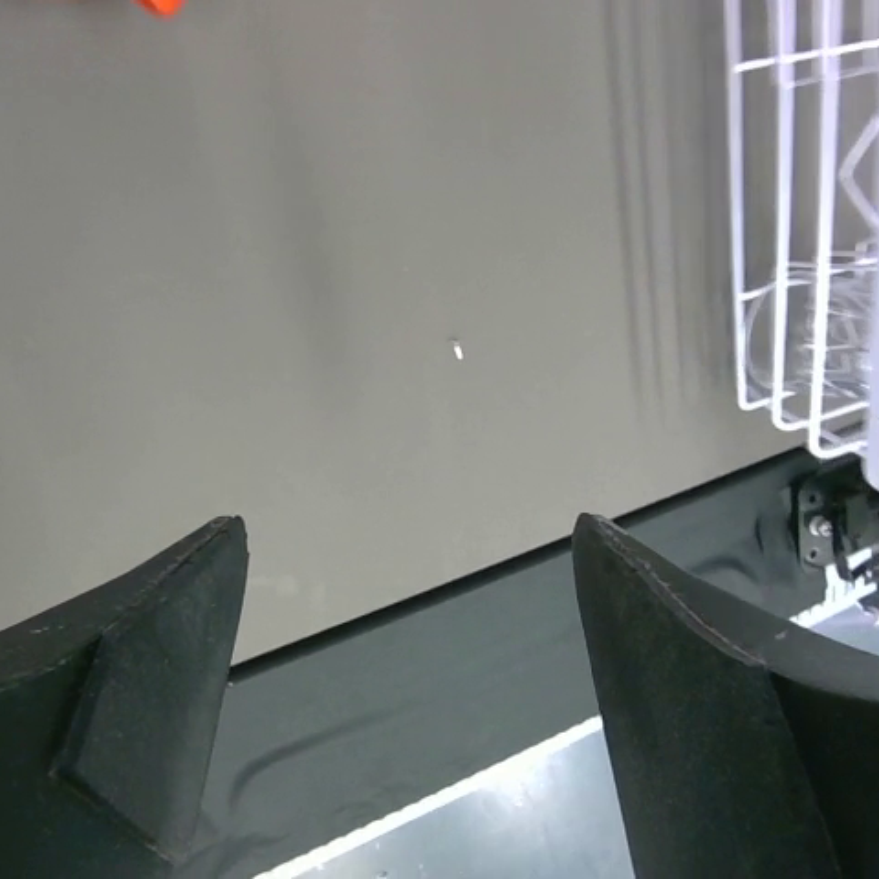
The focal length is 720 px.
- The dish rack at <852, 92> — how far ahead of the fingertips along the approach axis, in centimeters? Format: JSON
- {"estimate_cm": 31.0}
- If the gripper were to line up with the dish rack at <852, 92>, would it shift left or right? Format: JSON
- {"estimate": "right"}
